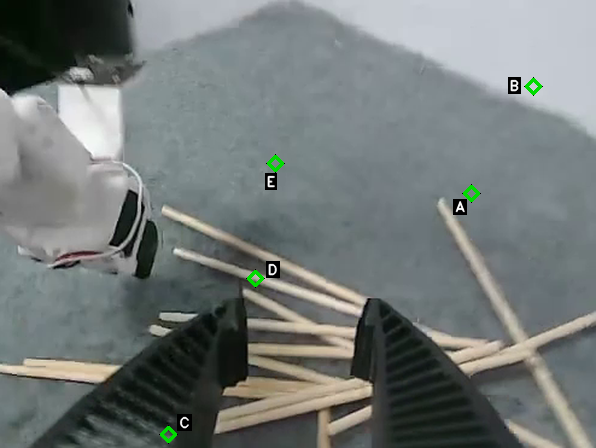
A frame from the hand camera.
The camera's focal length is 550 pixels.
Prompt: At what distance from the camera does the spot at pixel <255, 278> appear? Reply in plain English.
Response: Estimated at 15.1 in.

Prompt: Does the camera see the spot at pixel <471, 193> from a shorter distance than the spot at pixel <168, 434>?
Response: no

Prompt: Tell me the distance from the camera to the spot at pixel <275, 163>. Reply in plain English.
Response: 18.9 in, roughly.

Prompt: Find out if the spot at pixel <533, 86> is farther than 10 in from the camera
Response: yes

